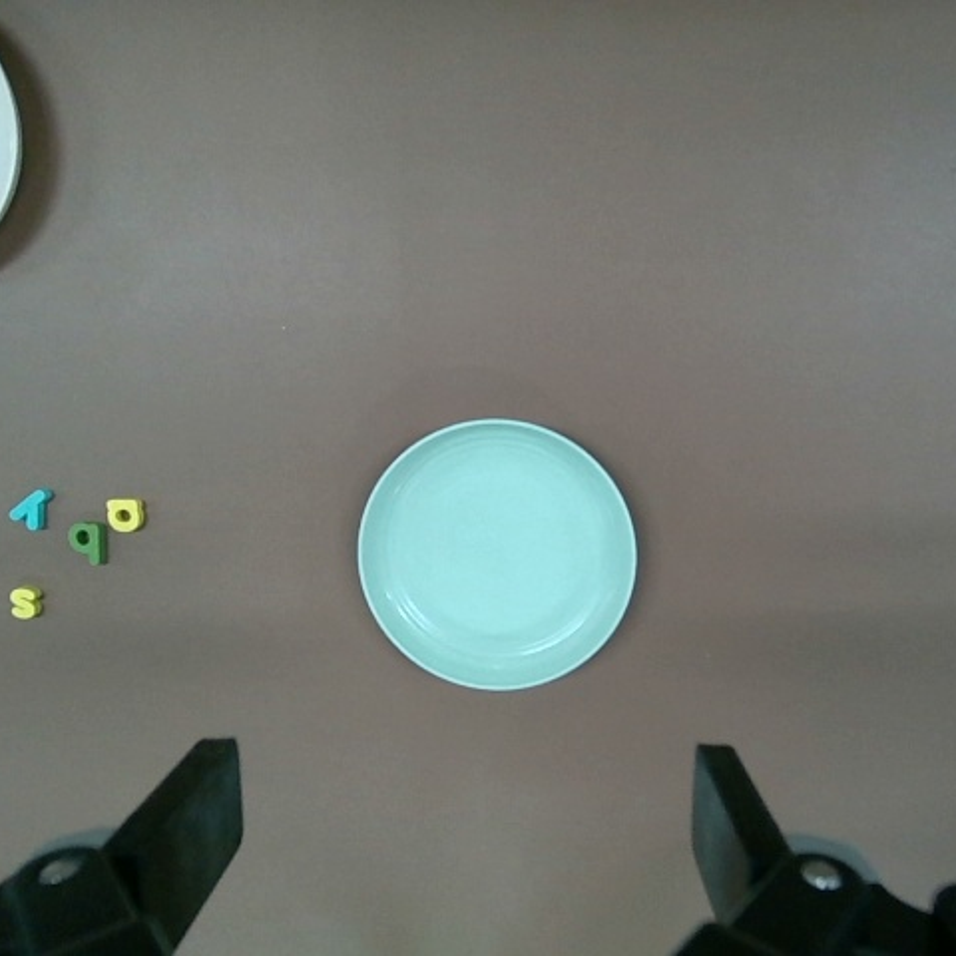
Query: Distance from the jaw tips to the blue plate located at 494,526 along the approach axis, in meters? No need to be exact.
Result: 0.40
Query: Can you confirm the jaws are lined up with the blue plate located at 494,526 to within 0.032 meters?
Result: yes
